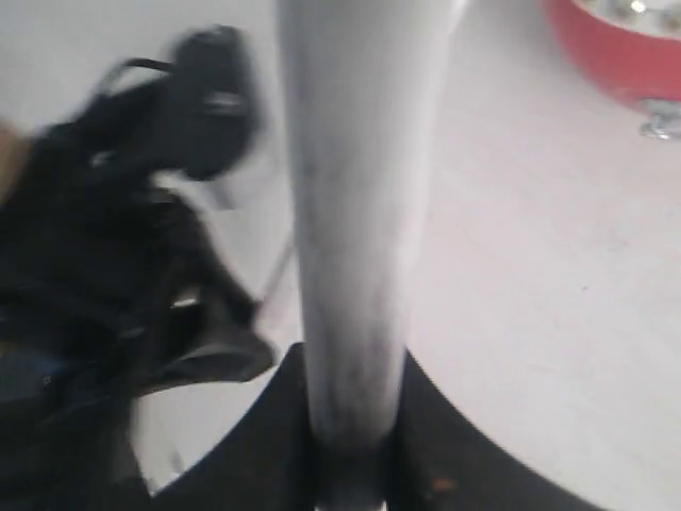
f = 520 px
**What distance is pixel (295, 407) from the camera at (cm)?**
8.8

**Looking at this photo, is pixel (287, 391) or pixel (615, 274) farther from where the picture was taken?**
pixel (615, 274)

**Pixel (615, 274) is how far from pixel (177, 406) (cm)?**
29.9

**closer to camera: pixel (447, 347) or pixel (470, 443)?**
pixel (470, 443)

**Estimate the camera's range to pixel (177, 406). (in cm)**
37.9

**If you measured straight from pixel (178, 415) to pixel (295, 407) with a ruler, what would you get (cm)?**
32.5

